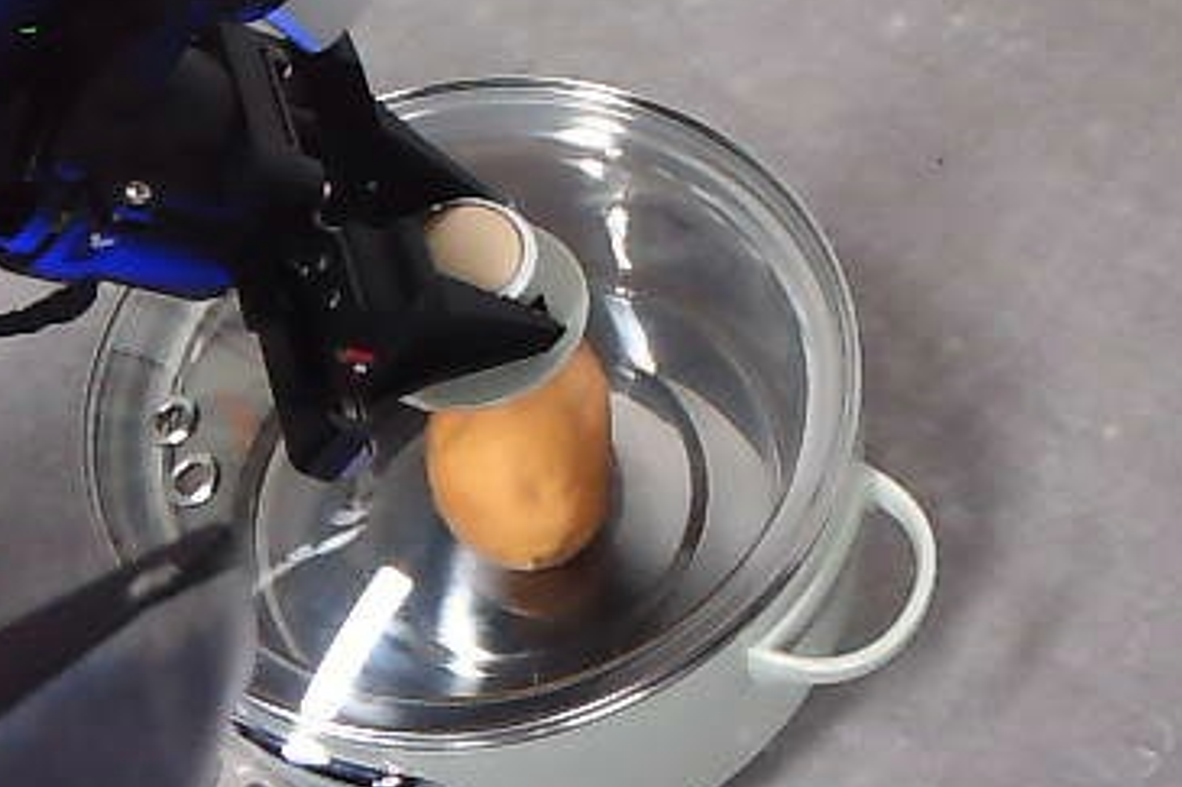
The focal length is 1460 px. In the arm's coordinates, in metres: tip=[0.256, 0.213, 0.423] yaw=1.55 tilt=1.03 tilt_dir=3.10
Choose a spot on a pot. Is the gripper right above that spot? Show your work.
Pot: pixel (671, 756)
Going straight down, the gripper lands: below the picture
Gap right in the picture ≈ -0.014 m
Gap up in the picture ≈ 0.097 m
Picture right, in the arm's axes = (cos(yaw), sin(yaw)) = (cos(1.55), sin(1.55)) = (0.021, 1.000)
Picture up, in the arm's axes = (-sin(yaw), cos(yaw)) = (-1.000, 0.021)
Move = gap right × picture right + gap up × picture up = -0.014 × (0.021, 1.000) + 0.097 × (-1.000, 0.021) = (-0.097, -0.012) m
Goal = tip + move = (0.256, 0.213) + (-0.097, -0.012) = (0.159, 0.201) m
Distance to move = √((-0.097)² + (-0.012)²) = 0.098 m
Lined up (within 0.02 m)? 0.098 ≥ 0.02, so no
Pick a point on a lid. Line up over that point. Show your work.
Lid: pixel (704, 319)
Going straight down, the gripper lands: below the picture
Gap right in the picture ≈ -0.008 m
Gap up in the picture ≈ 0.255 m
Picture right, in the arm's axes = (cos(yaw), sin(yaw)) = (cos(1.55), sin(1.55)) = (0.021, 1.000)
Picture up, in the arm's axes = (-sin(yaw), cos(yaw)) = (-1.000, 0.021)
Move = gap right × picture right + gap up × picture up = -0.008 × (0.021, 1.000) + 0.255 × (-1.000, 0.021) = (-0.255, -0.003) m
Goal = tip + move = (0.256, 0.213) + (-0.255, -0.003) = (0.001, 0.210) m
Distance to move = √((-0.255)² + (-0.003)²) = 0.255 m
Lined up to begin with (within 0.02 m)? 0.255 ≥ 0.02, so no
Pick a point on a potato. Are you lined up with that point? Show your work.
Potato: pixel (519, 448)
Going straight down, the gripper lands: below the picture
Gap right in the picture ≈ -0.068 m
Gap up in the picture ≈ 0.190 m
Picture right, in the arm's axes = (cos(yaw), sin(yaw)) = (cos(1.55), sin(1.55)) = (0.021, 1.000)
Picture up, in the arm's axes = (-sin(yaw), cos(yaw)) = (-1.000, 0.021)
Move = gap right × picture right + gap up × picture up = -0.068 × (0.021, 1.000) + 0.190 × (-1.000, 0.021) = (-0.191, -0.064) m
Goal = tip + move = (0.256, 0.213) + (-0.191, -0.064) = (0.065, 0.149) m
Distance to move = √((-0.191)² + (-0.064)²) = 0.201 m
Lined up (within 0.02 m)? 0.201 ≥ 0.02, so no
